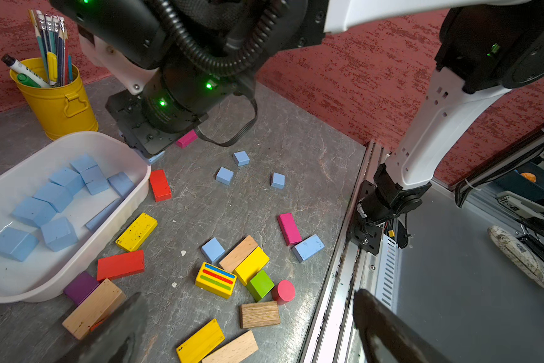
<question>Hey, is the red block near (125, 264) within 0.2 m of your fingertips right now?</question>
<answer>nope</answer>
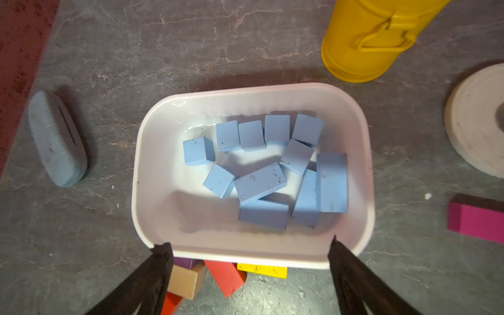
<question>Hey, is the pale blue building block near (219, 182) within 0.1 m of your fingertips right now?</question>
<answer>nope</answer>
